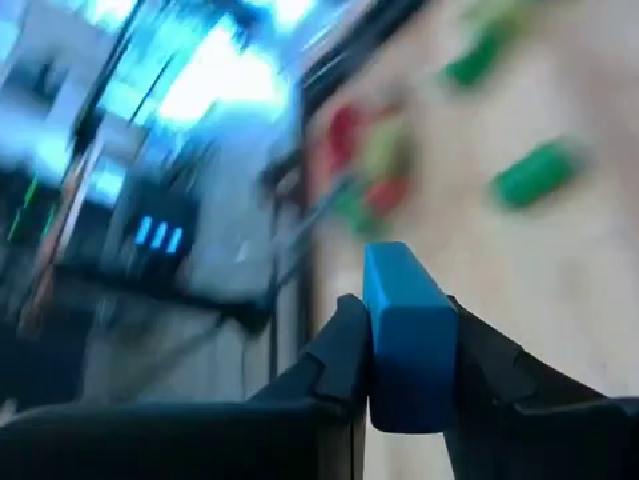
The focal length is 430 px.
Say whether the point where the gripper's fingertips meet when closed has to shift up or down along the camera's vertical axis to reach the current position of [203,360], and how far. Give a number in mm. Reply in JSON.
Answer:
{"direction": "down", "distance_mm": 699}

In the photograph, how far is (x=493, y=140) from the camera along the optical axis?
0.37 m

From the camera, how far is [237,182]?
3.15 metres

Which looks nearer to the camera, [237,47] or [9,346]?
[9,346]

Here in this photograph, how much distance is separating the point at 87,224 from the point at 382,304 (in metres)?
3.56

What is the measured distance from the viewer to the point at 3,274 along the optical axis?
283.5cm

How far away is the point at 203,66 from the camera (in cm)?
375.8

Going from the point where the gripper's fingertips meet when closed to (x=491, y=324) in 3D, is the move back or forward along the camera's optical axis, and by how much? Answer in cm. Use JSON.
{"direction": "forward", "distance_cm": 20.6}

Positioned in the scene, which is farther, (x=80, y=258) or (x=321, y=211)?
(x=80, y=258)

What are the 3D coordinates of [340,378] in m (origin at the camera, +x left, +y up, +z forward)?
(-0.003, -0.021, 0.065)

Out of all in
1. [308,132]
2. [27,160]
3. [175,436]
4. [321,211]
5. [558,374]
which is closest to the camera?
[175,436]

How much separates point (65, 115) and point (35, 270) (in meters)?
1.25

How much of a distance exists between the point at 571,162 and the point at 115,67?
3956 mm

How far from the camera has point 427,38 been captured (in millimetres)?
500

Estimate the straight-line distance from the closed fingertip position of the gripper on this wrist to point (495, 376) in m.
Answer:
0.05

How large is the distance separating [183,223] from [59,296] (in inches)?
38.87

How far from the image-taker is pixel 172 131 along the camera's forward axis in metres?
3.70

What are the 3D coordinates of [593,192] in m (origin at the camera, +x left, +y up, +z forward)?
(-0.190, 0.033, 0.283)

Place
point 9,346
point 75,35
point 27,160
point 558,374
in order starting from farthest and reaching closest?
1. point 75,35
2. point 27,160
3. point 9,346
4. point 558,374

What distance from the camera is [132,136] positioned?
3558mm

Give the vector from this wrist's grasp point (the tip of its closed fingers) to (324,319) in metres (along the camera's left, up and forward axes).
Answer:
(0.013, -0.068, 0.375)

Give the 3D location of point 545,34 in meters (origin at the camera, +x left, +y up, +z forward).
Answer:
(-0.198, 0.181, 0.362)

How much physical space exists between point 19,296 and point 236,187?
150.1 centimetres

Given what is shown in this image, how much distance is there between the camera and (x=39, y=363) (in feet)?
8.88

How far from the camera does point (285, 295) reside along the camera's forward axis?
1.761 ft

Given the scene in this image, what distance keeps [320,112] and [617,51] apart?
0.42 m
